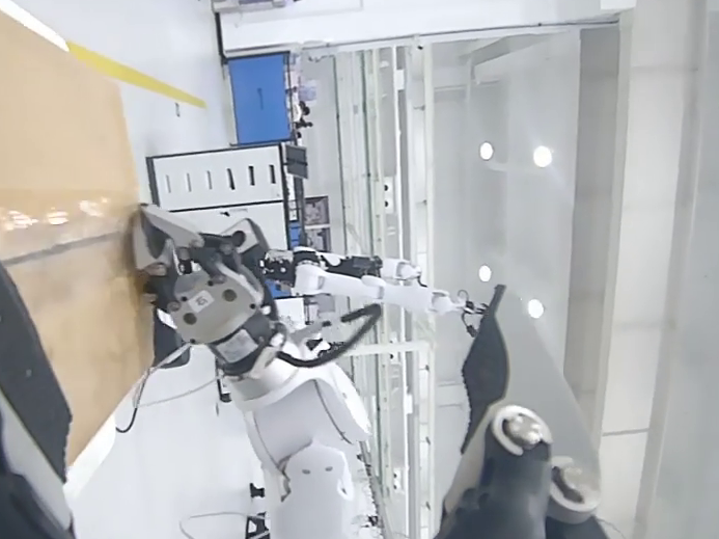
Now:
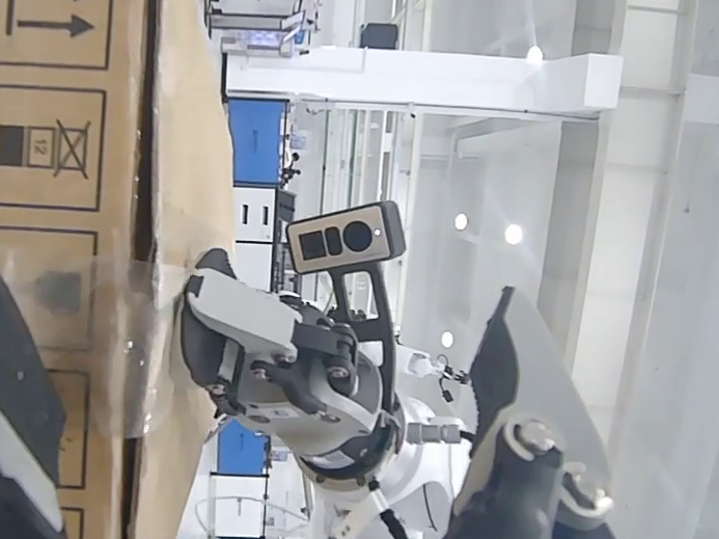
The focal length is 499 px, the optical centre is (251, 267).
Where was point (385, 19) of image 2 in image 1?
out of view
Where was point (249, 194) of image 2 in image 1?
[252, 155]
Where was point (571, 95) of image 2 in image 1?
[585, 0]
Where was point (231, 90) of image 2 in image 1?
[229, 50]
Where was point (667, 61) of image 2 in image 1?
out of view
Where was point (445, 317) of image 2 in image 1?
[481, 250]
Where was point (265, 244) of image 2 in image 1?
[276, 203]
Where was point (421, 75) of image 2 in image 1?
[423, 3]
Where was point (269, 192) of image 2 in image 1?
[272, 150]
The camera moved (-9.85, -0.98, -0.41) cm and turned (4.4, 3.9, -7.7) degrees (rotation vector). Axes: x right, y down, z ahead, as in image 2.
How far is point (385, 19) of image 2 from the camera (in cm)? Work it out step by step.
Match in image 1: out of view, so can't triangulate
Depth by eye ≈ 678.4 cm
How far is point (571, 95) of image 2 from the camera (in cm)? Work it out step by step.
Match in image 1: (585, 0)
Lens distortion: too large to triangulate
Depth by eye ≈ 594.4 cm
